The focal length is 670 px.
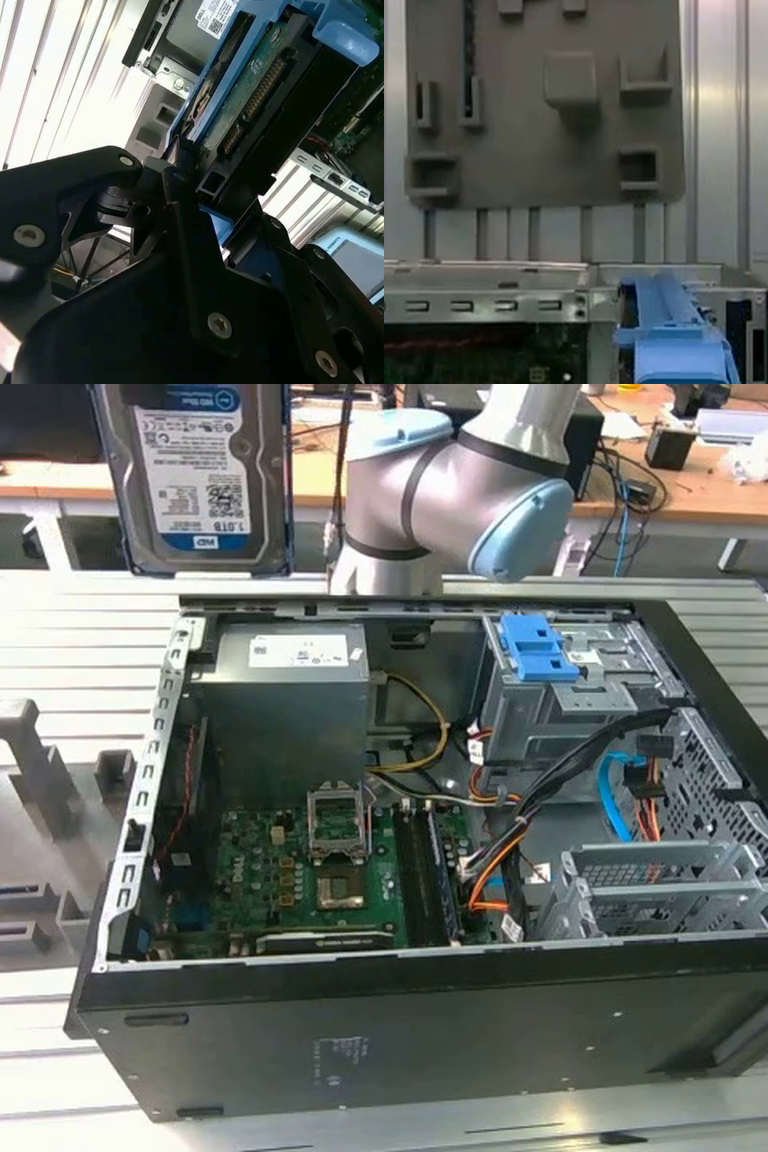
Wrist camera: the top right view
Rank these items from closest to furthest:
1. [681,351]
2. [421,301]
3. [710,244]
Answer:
[681,351] → [421,301] → [710,244]

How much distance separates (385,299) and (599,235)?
206 millimetres

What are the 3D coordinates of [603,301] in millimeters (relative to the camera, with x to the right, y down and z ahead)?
(14, 55, 336)

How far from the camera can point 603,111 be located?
19.75 inches

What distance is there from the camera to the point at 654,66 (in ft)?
1.603

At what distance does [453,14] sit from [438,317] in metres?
0.263

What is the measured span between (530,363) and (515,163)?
14.7 cm

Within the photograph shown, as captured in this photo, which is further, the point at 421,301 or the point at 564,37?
the point at 564,37

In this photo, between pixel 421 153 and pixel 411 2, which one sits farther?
pixel 411 2

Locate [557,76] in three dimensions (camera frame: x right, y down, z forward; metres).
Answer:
(-0.010, -0.063, 0.365)

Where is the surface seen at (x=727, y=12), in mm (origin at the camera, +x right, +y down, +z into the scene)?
(117, -139, 508)

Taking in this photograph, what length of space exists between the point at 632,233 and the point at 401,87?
0.688ft

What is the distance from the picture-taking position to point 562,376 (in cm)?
48.6

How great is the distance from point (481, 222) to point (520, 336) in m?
0.091

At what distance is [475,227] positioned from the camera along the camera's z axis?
51.5cm

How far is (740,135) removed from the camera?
507mm

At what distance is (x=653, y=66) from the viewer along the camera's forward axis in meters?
0.489

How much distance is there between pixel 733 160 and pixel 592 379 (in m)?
0.195

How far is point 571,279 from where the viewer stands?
39.0cm

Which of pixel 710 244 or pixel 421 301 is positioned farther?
pixel 710 244

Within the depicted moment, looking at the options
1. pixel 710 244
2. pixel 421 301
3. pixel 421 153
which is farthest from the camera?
pixel 710 244

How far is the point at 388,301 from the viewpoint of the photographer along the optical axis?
1.111 feet

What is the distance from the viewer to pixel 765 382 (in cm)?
33.2
